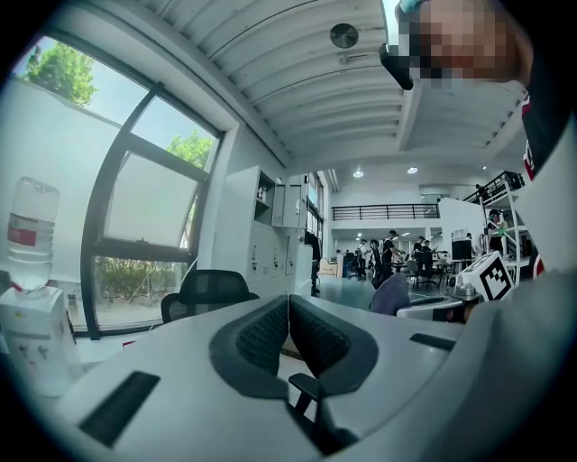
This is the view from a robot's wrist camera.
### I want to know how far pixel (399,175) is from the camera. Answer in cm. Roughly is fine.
It's 501 centimeters away.

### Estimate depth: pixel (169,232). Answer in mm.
Close to 1147 millimeters.

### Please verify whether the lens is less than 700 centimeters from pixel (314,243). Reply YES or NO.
YES

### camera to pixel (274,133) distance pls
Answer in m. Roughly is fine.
Approximately 1.97 meters.

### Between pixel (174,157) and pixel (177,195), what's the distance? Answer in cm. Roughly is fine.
Roughly 39 centimeters.

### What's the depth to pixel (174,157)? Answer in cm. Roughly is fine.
The depth is 100 centimeters.

